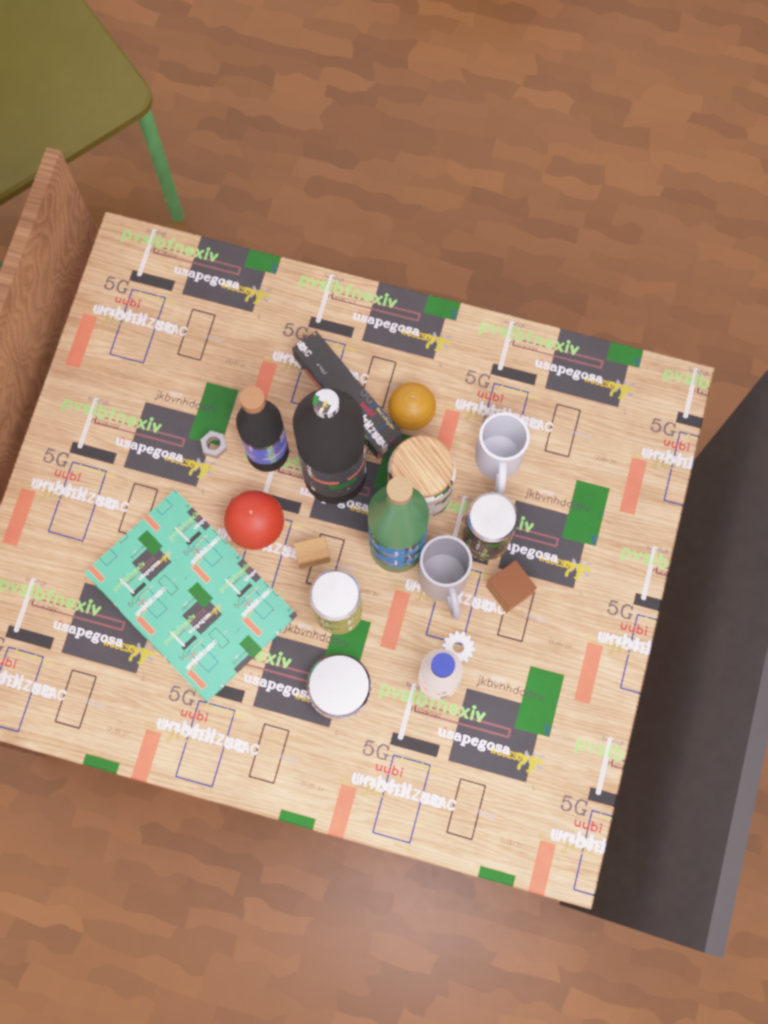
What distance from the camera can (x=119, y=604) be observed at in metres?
1.798

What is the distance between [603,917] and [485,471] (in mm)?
716

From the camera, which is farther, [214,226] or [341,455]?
[214,226]

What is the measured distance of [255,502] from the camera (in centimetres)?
176.8

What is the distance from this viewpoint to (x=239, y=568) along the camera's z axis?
1810 mm

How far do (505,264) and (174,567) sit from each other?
129.5cm

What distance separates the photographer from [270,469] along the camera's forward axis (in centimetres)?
184.3

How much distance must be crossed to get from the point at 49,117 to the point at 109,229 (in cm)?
57.4

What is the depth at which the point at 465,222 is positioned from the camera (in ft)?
9.333

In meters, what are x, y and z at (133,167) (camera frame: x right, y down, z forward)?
(-0.541, -0.745, 2.875)

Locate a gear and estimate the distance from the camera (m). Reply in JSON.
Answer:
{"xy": [461, 640], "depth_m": 1.784}

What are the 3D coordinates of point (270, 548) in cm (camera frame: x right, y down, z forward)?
(-15.6, 5.0, 182.8)

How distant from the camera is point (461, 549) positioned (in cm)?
174.9

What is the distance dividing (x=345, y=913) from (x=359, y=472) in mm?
1099

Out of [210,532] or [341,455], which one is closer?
[341,455]

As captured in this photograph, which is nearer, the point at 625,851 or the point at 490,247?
the point at 625,851

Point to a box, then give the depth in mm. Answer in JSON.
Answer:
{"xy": [343, 378], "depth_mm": 1845}

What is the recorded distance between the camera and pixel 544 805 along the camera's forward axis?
174.4 centimetres

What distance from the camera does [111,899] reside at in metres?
2.506
